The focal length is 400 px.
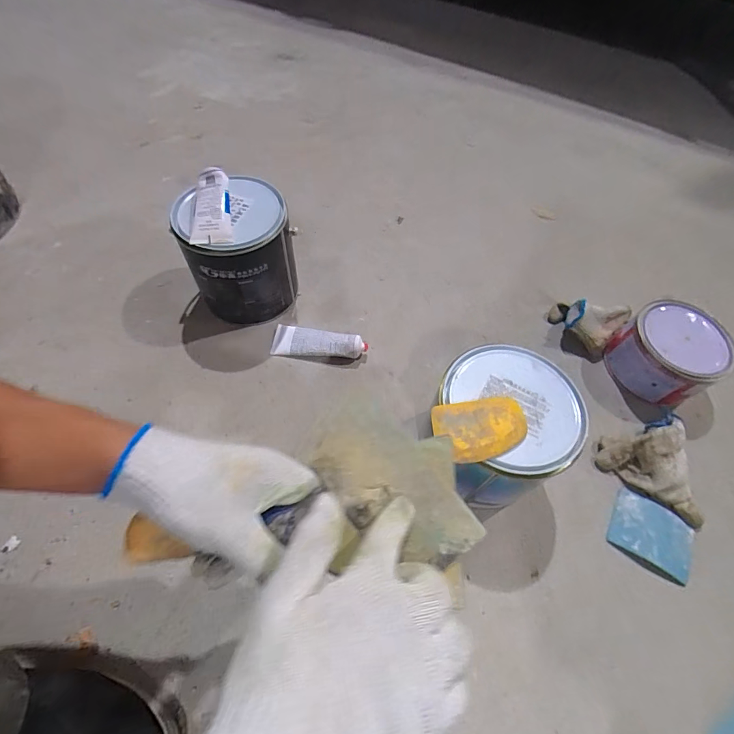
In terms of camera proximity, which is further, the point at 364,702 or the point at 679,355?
the point at 679,355

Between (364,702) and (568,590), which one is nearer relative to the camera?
(364,702)

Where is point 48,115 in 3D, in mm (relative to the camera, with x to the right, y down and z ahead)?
(-686, -543, 845)

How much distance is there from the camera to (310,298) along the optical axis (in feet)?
2.226

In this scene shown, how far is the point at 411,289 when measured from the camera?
69.8cm

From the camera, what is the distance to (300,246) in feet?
2.433

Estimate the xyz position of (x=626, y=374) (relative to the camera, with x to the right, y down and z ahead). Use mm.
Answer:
(386, 10, 607)

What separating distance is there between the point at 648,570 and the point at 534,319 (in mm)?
380

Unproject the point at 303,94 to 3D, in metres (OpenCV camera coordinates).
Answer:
(-0.172, -0.737, 1.061)

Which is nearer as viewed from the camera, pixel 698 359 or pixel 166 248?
pixel 698 359

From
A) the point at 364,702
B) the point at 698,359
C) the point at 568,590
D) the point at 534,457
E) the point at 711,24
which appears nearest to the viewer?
the point at 364,702

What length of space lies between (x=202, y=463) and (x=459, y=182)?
85.1 cm

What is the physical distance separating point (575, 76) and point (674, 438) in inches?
53.49

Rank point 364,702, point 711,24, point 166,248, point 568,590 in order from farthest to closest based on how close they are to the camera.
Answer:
1. point 711,24
2. point 166,248
3. point 568,590
4. point 364,702

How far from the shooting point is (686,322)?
574mm

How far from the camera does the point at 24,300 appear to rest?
0.633 meters

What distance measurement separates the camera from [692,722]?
0.430 meters

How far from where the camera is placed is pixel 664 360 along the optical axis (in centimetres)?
54.9

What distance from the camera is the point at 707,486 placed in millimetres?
556

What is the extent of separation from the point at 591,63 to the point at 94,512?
5.886ft

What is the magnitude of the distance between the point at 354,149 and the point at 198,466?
2.812 ft

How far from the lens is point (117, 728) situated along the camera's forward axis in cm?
37.7

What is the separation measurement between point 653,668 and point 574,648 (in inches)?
3.33
